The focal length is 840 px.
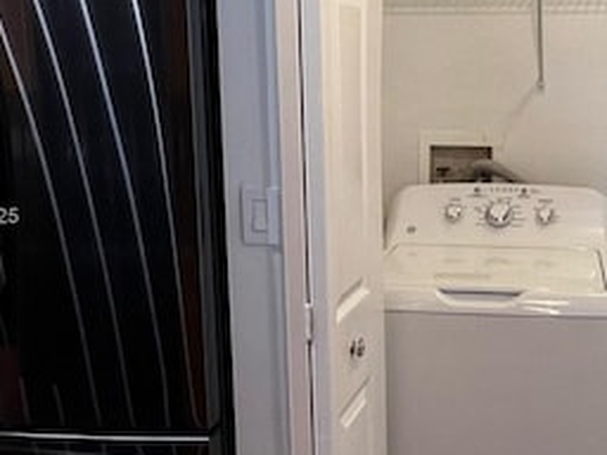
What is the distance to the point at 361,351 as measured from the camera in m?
1.73

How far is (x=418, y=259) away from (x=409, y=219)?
9.7 inches

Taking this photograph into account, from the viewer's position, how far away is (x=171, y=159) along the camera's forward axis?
182cm

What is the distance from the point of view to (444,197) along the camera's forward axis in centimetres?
245

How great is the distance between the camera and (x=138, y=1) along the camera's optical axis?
1770 mm

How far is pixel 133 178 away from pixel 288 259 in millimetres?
523

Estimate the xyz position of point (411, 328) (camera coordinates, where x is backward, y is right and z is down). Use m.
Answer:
(-1.97, 0.26, 0.24)

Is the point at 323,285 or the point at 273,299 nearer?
the point at 323,285

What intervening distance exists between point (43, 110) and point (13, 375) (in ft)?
1.92

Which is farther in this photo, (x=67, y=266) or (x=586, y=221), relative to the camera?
(x=586, y=221)

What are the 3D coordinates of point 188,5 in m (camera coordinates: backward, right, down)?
(-1.77, -0.22, -0.45)

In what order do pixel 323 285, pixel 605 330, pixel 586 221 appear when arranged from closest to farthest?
1. pixel 323 285
2. pixel 605 330
3. pixel 586 221

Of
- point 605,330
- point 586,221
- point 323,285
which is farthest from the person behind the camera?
point 586,221

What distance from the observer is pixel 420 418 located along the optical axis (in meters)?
2.01

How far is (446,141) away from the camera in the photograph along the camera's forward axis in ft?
8.82

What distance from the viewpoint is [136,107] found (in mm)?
1812

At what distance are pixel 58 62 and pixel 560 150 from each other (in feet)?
4.92

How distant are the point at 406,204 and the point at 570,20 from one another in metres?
0.77

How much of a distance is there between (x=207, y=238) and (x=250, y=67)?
0.37 metres

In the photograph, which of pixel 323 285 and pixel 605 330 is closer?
pixel 323 285

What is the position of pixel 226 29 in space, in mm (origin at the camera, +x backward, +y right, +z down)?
(-1844, -153, -418)

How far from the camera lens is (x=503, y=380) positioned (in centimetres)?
193

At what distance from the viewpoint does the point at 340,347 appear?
158 cm
